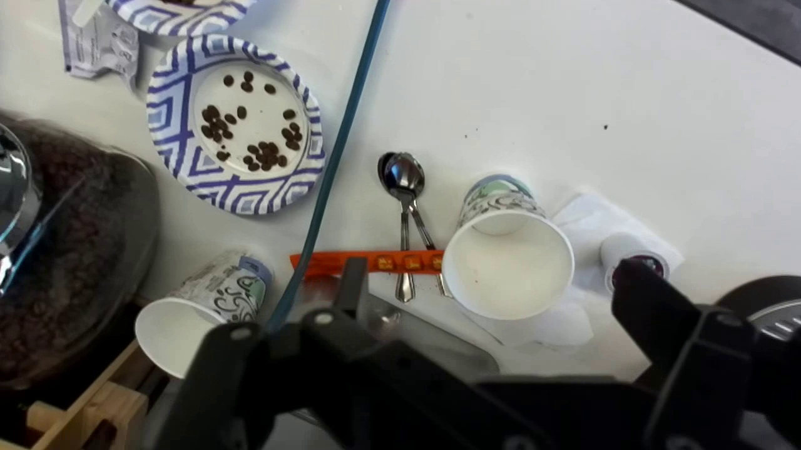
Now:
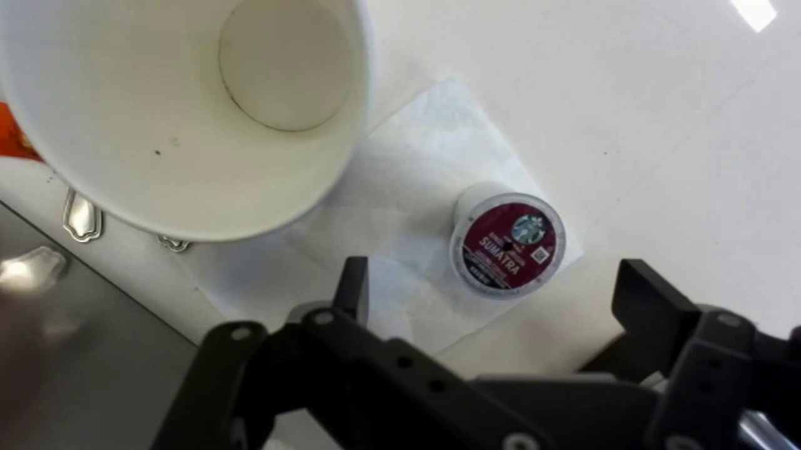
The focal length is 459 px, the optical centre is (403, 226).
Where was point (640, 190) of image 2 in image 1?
[716, 219]
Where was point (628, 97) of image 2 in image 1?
[695, 173]
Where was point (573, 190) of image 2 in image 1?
[671, 227]
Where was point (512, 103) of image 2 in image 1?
[624, 192]
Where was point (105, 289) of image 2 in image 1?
[421, 323]
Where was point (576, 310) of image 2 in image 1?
[688, 290]
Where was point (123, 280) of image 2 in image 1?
[427, 317]
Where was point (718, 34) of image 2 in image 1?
[746, 129]
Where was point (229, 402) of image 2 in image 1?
on the gripper
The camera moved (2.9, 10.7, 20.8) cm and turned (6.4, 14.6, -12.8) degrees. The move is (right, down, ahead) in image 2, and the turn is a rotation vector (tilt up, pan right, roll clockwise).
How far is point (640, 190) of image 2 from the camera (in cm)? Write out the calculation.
Match in image 1: (716, 219)
Lens distortion: small
With the camera's turn undone = (716, 219) rotated by (-6.4, -14.6, 12.8) degrees = (560, 318)
Parallax in y = 318 - 190 = 128 px
Pixels from centre = 318 - 226 = 92 px
Depth = (focal length · move down - pixels from centre · move ahead) / parallax = (459 · 10.7 - 92 · 20.8) / 128 = (4911.3 - 1913.6) / 128 = 2997.7 / 128 = 23.4 cm
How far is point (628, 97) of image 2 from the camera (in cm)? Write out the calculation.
Match in image 1: (695, 173)
Lens distortion: small
With the camera's turn undone = (695, 173) rotated by (-6.4, -14.6, 12.8) degrees = (550, 274)
Parallax in y = 274 - 97 = 177 px
Pixels from centre = 274 - 226 = 48 px
Depth = (focal length · move down - pixels from centre · move ahead) / parallax = (459 · 10.7 - 48 · 20.8) / 177 = (4911.3 - 998.4) / 177 = 3912.9 / 177 = 22.1 cm
